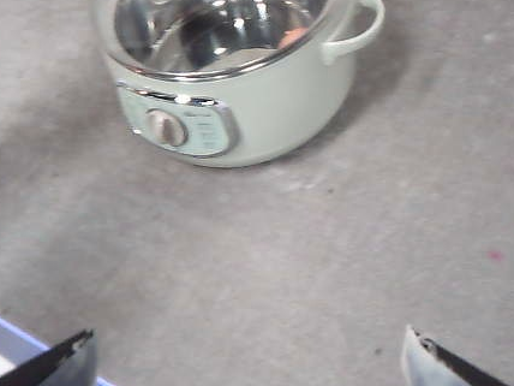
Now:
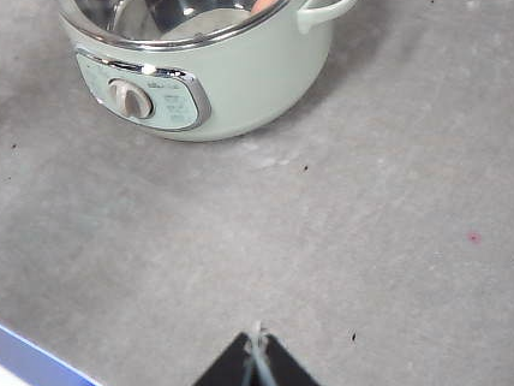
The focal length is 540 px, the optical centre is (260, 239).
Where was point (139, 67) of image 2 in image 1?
[175, 98]
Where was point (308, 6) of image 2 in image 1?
[332, 39]
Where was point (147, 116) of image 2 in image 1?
[181, 143]
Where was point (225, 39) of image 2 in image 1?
[254, 69]
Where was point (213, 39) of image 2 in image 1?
[243, 70]
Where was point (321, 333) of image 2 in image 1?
[346, 348]
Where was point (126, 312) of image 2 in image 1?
[158, 328]
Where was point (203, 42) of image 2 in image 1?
[234, 73]
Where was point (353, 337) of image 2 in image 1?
[377, 351]
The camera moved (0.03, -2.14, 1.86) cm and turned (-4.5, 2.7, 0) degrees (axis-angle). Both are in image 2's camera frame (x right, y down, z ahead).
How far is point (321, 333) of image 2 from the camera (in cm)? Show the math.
In image 1: (346, 348)
Lens distortion: small
With the camera's turn undone = (346, 348) rotated by (4.5, -2.7, 0) degrees = (319, 304)
Disparity in y = 304 - 333 = -29 px
Pixels from centre = 304 - 239 = 65 px
Depth = (focal length * move down - pixels from centre * move ahead) / disparity = (540 * (-2.14) - 65 * 1.86) / (-29) = (-1155.6 - 120.9) / (-29) = -1276.5 / (-29) = 44.0 cm
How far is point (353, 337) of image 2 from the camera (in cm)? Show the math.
In image 1: (377, 351)
Lens distortion: small
With the camera's turn undone = (377, 351) rotated by (4.5, -2.7, 0) degrees = (349, 307)
Disparity in y = 307 - 337 = -30 px
Pixels from centre = 307 - 239 = 68 px
Depth = (focal length * move down - pixels from centre * move ahead) / disparity = (540 * (-2.14) - 68 * 1.86) / (-30) = (-1155.6 - 126.48) / (-30) = -1282.08 / (-30) = 42.7 cm
